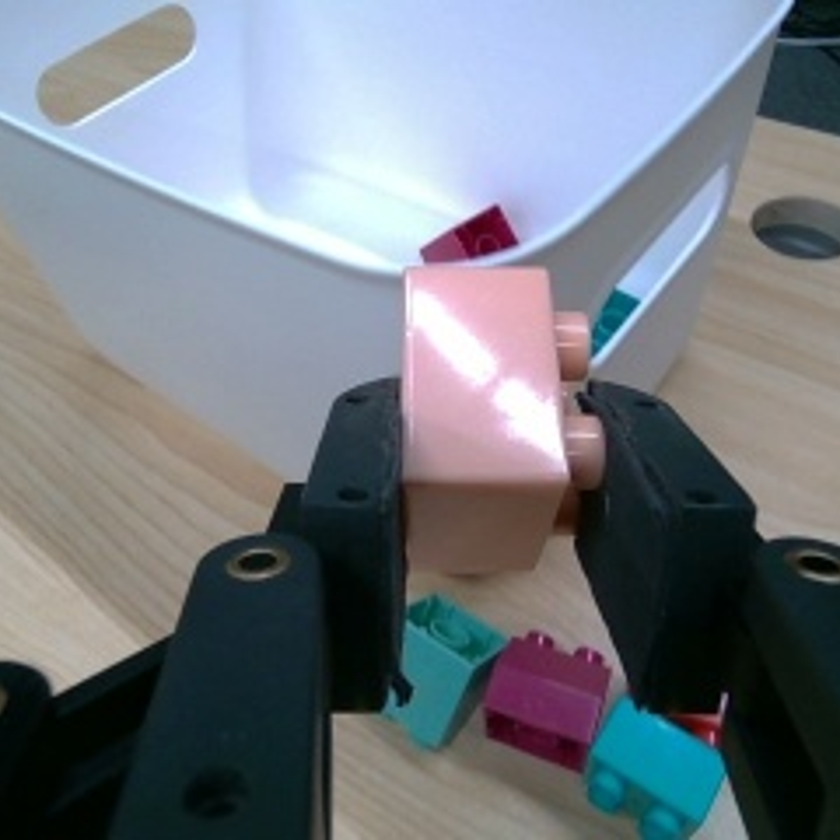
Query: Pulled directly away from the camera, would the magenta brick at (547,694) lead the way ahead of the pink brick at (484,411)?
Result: yes
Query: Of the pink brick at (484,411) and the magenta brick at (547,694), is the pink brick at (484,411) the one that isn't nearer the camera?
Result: no
